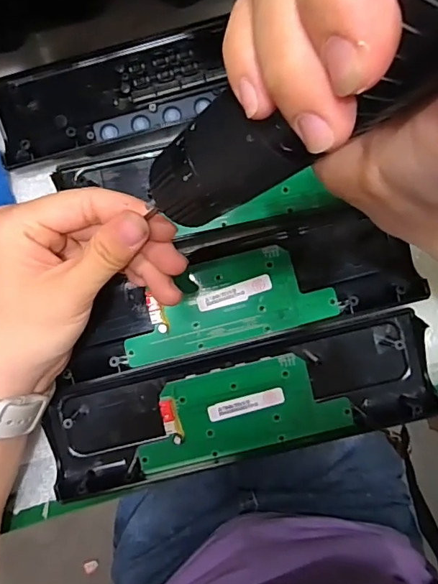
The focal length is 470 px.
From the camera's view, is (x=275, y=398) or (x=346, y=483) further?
(x=346, y=483)

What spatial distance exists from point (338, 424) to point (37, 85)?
0.301 meters

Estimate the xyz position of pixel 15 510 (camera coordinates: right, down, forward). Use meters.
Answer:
(-0.135, 0.145, 0.308)

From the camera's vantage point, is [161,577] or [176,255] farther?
[161,577]

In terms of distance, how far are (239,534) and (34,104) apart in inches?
15.52

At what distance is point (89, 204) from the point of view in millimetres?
222

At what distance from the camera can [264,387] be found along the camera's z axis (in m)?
0.300

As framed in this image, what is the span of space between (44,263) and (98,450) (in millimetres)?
146

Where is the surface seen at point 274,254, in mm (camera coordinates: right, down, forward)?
(36, -24, 306)

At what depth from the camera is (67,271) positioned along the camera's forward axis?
221 mm

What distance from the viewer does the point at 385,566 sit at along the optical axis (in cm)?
38.8

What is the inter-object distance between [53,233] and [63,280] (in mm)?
23

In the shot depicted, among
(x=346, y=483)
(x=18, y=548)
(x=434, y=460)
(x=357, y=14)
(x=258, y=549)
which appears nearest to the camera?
(x=357, y=14)

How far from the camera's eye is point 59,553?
1.045m

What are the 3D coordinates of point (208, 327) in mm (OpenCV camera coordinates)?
(-7, 23, 303)

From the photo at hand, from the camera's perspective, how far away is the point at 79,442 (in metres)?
0.305

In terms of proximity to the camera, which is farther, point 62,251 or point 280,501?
point 280,501

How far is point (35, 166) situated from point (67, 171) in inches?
0.91

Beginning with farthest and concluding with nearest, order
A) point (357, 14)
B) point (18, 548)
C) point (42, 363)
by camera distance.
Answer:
point (18, 548) > point (42, 363) > point (357, 14)

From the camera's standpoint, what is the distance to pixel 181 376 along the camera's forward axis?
308 mm

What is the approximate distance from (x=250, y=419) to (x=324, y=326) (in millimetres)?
76

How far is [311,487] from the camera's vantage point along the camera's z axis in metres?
0.448

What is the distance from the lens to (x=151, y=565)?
0.444 m
